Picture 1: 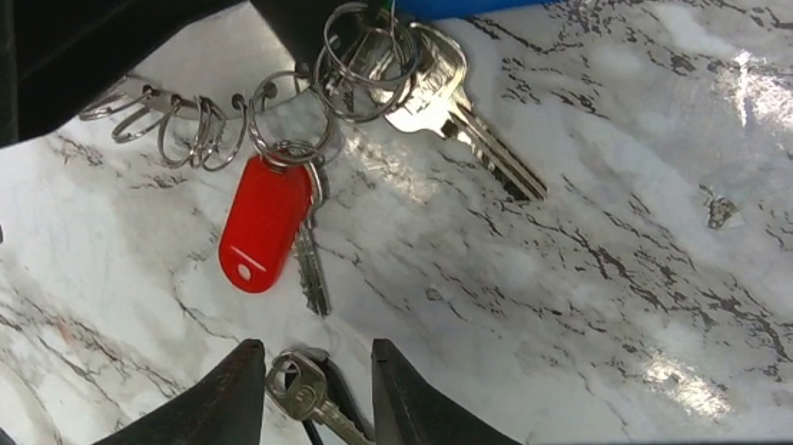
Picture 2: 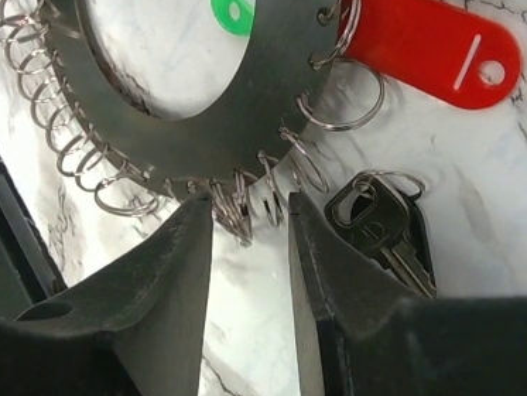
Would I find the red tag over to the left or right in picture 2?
right
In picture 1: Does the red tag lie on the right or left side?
left
